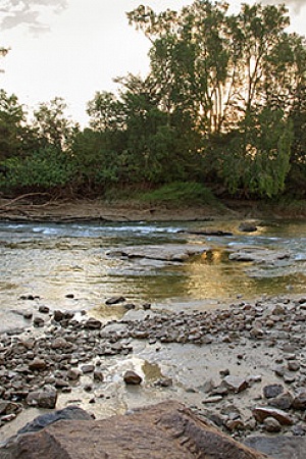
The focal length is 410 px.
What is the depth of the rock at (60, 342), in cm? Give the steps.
Endpoints: (50, 345), (67, 343)
Physical size ≈ 18.8 cm
Size in the image = sqrt((67 - 50)^2 + (345 - 343)^2) = 17 px
Depth = focal length * physical size / size in the image = 410 * 18.8 / 17 = 453.4 cm
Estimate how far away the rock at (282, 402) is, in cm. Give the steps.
Endpoints: (268, 401), (293, 401)
Physical size ≈ 20.0 cm
Size in the image = 293 - 268 = 25 px
Depth = focal length * physical size / size in the image = 410 * 20.0 / 25 = 328.0 cm
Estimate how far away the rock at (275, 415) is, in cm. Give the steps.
Endpoints: (252, 413), (291, 418)
Physical size ≈ 29.2 cm
Size in the image = sqrt((291 - 252)^2 + (418 - 413)^2) = 39 px
Depth = focal length * physical size / size in the image = 410 * 29.2 / 39 = 307.0 cm
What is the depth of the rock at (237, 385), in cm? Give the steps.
Endpoints: (223, 379), (247, 387)
Physical size ≈ 22.4 cm
Size in the image = sqrt((247 - 223)^2 + (387 - 379)^2) = 25 px
Depth = focal length * physical size / size in the image = 410 * 22.4 / 25 = 367.4 cm
